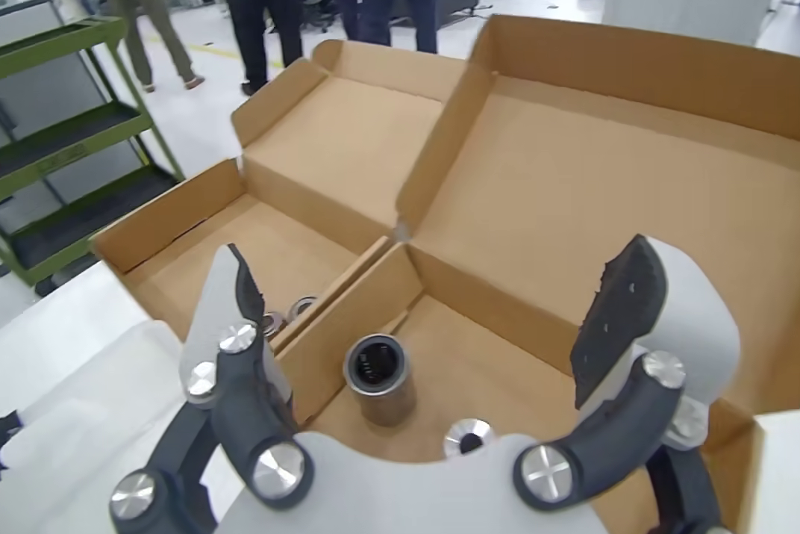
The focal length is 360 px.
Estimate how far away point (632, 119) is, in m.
0.302
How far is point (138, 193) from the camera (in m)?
1.413
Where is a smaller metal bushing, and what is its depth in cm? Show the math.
Position in the image: (376, 364)
Edge pixels: (355, 393), (409, 366)
Apparent span = √((409 - 355)² + (393 - 366)²) = 60 px
Actual span ≈ 4.4 cm
Depth = focal length × actual span / apparent span = 360 × 4.4 / 60 = 26.4 cm
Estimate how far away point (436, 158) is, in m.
0.351
